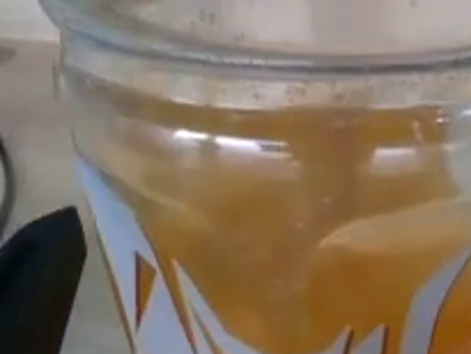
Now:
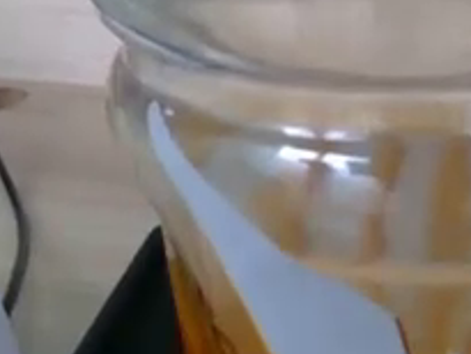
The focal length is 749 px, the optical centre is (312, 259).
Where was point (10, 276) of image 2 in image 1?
out of view
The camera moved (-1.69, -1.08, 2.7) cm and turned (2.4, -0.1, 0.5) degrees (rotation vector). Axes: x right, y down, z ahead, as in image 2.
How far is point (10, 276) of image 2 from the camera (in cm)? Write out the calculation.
Same point in image 1: out of view, so can't triangulate
Depth by eye ≈ 34.3 cm
